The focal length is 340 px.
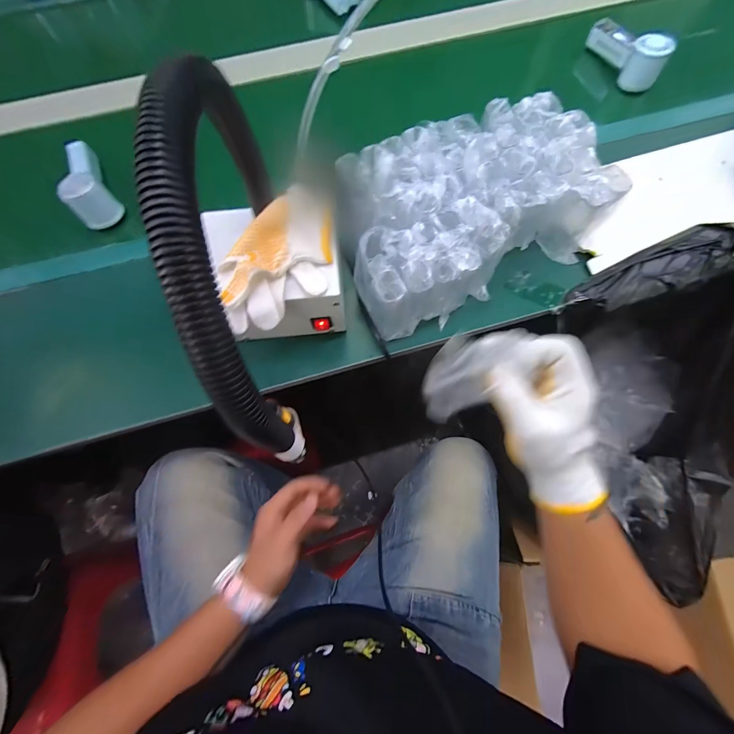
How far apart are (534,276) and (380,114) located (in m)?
0.877

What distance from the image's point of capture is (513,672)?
0.591 m

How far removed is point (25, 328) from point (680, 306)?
1.250m

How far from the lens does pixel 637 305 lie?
0.770 metres

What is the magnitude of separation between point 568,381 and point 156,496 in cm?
54.0

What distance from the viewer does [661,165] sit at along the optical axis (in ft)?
1.769

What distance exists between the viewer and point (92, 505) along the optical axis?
3.466 ft

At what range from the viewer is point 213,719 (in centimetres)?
22.8

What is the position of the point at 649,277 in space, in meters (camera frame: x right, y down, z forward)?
(0.403, -0.127, 0.480)

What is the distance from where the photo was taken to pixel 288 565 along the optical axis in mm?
370

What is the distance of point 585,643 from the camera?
0.307 meters

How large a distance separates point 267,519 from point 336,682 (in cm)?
16.7

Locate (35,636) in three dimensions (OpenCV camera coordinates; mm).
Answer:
(-535, 435, 543)

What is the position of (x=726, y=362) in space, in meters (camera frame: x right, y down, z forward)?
(0.580, -0.008, 0.543)

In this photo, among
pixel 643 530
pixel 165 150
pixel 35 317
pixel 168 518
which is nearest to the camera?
pixel 165 150

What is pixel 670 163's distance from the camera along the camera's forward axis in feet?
1.764

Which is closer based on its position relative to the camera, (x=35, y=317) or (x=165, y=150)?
(x=165, y=150)

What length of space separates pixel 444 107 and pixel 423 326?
3.367 ft

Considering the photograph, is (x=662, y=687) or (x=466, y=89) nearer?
(x=662, y=687)

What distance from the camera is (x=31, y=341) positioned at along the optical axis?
60.3 centimetres

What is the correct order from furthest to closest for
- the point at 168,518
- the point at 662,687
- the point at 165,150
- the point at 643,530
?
1. the point at 643,530
2. the point at 168,518
3. the point at 662,687
4. the point at 165,150

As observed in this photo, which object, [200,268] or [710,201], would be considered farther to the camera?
[710,201]

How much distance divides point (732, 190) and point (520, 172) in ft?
1.269
